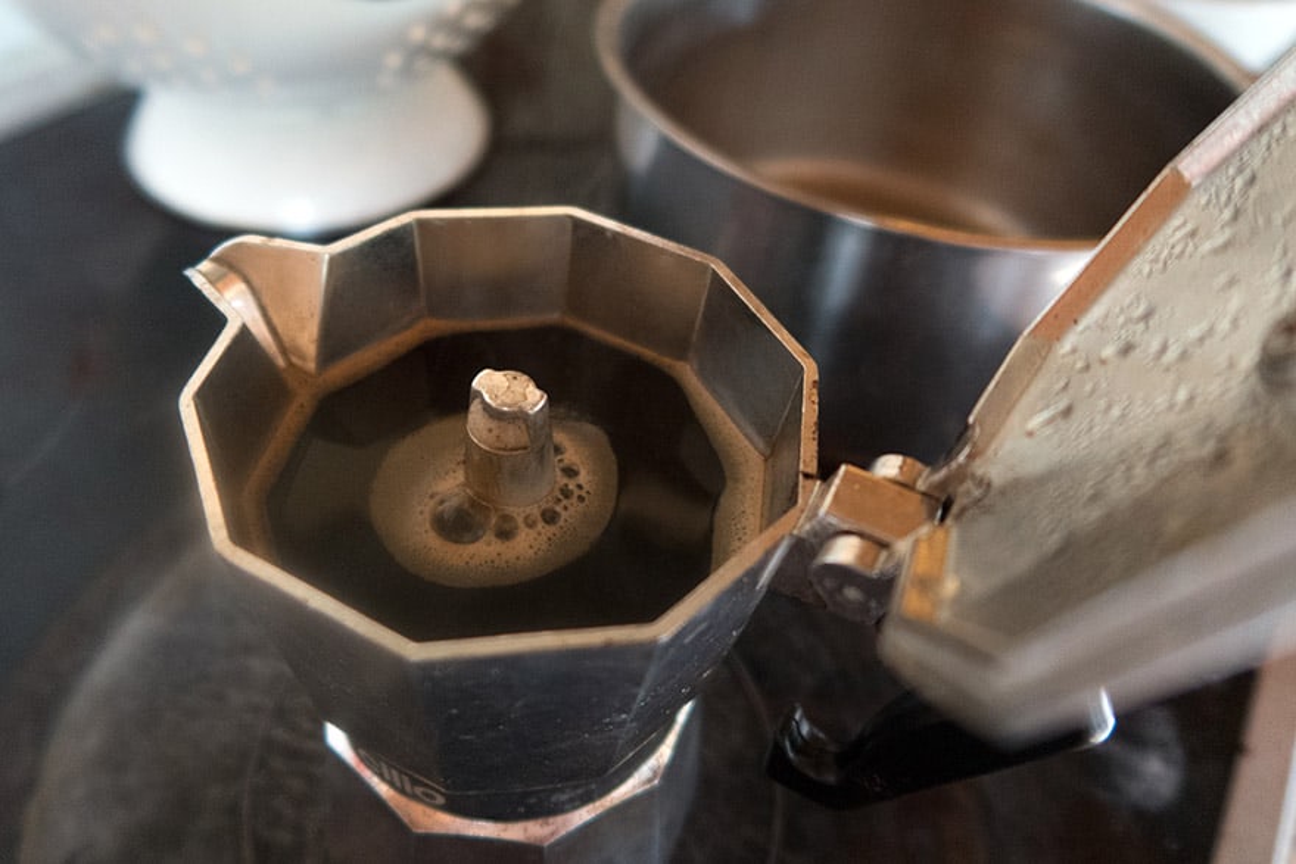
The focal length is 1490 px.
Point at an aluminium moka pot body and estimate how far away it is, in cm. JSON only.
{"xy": [402, 426], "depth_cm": 24.3}
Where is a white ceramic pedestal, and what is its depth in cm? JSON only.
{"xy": [307, 153], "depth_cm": 39.1}
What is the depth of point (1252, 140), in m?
0.20
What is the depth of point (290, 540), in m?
0.22
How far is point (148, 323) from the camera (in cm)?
38.1
